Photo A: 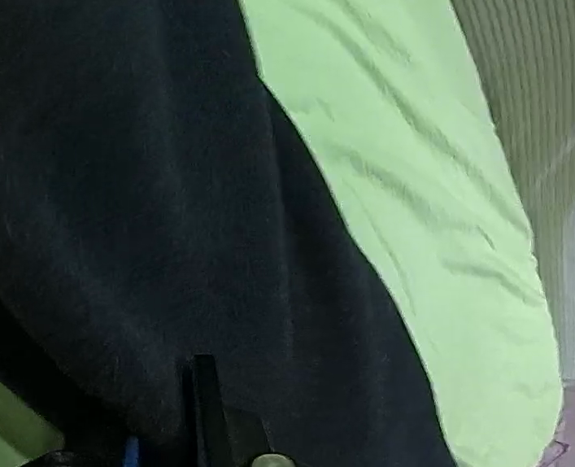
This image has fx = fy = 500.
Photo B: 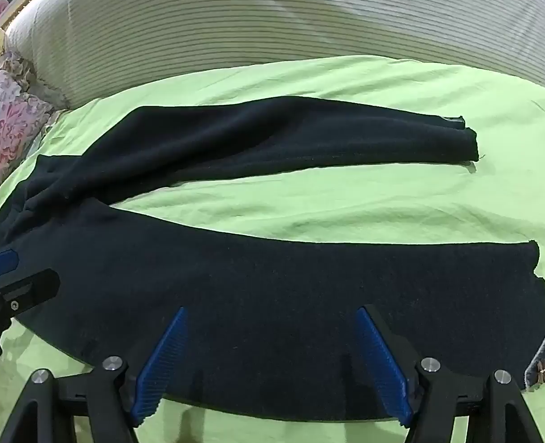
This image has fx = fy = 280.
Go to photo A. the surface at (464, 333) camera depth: 389 mm
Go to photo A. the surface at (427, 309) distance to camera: 353 mm
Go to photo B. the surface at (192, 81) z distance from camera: 448 mm
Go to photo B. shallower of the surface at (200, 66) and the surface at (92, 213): The surface at (92, 213)
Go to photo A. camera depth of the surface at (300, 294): 204 mm
